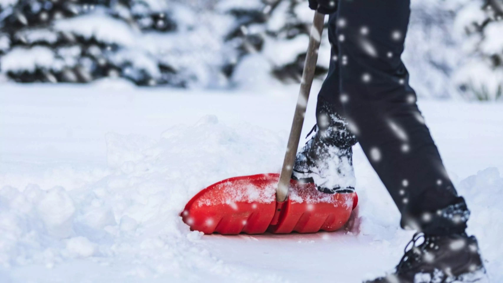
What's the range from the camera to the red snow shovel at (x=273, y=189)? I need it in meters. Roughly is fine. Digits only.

2.38

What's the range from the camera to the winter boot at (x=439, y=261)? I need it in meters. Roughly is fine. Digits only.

1.79

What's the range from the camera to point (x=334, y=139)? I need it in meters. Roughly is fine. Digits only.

2.30

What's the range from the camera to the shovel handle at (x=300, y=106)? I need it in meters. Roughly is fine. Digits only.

2.24

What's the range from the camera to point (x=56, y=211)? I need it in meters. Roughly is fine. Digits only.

2.04

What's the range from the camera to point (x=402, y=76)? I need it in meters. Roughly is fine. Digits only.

1.86

